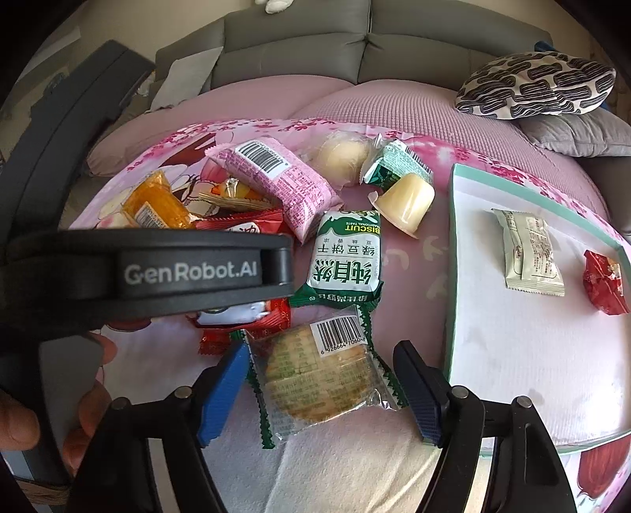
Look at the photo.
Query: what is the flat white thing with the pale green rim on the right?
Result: it's a shallow tray with a couple of small wrapped snacks in it.
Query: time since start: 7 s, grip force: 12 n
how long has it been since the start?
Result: it's been 7 seconds since the start.
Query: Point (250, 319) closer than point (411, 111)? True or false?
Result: True.
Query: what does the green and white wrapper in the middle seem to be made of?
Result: thin shiny plastic
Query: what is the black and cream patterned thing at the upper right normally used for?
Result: resting or leaning on
